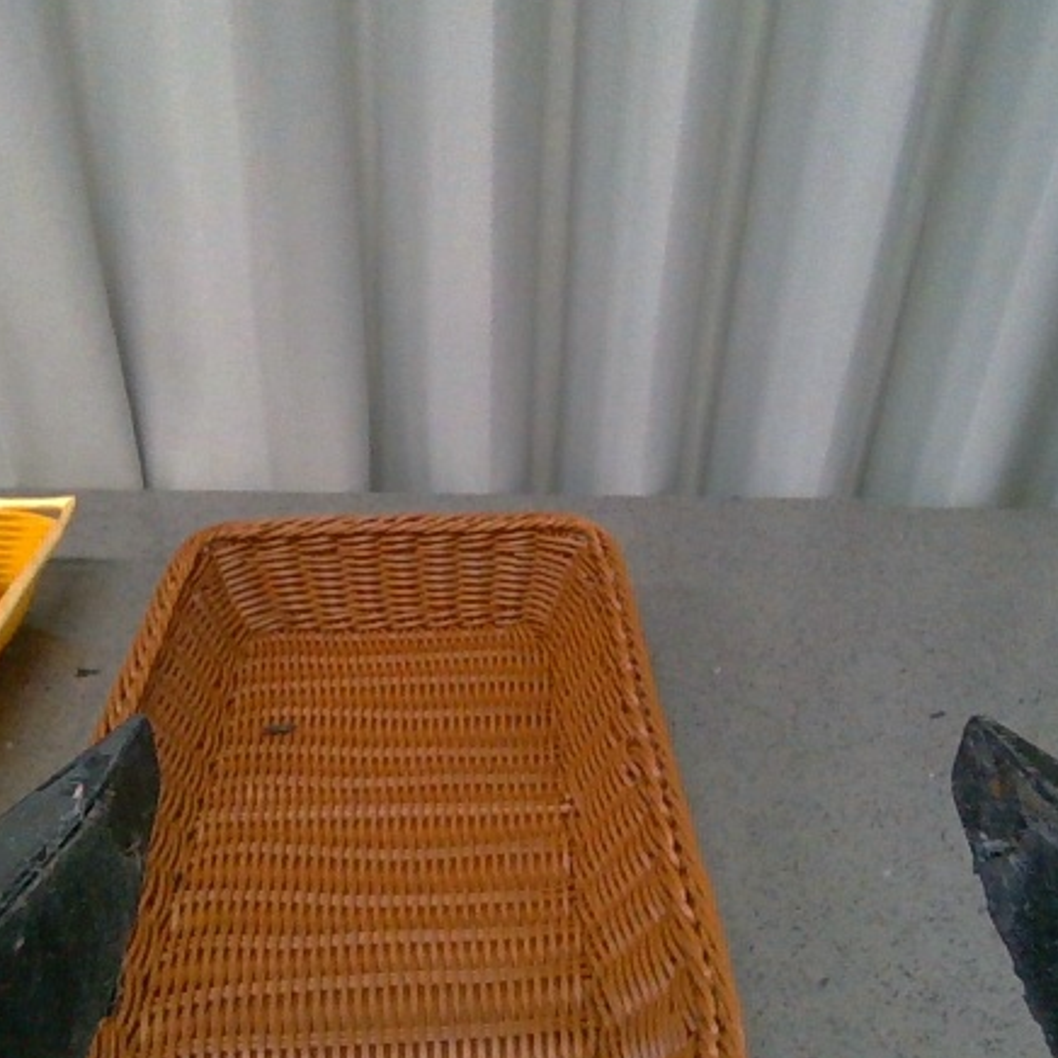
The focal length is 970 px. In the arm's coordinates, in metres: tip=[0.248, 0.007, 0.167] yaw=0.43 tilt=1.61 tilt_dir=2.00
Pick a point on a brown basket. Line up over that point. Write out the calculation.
Brown basket: pixel (425, 877)
Spot straight below the gripper: below the image
Error right in the image ≈ -0.027 m
Error up in the image ≈ 0.207 m
Image right, in the arm's axes = (cos(yaw), sin(yaw)) = (cos(0.43), sin(0.43)) = (0.909, 0.417)
Image up, in the arm's axes = (-sin(yaw), cos(yaw)) = (-0.417, 0.909)
Move = error right × image right + error up × image up = -0.027 × (0.909, 0.417) + 0.207 × (-0.417, 0.909) = (-0.111, 0.177) m
New position = tip + move = (0.248, 0.007) + (-0.111, 0.177) = (0.137, 0.184) m
Length of the move = √((-0.111)² + 0.177²) = 0.209 m
Already lined up (within 0.02 m)? 0.209 ≥ 0.02, so no
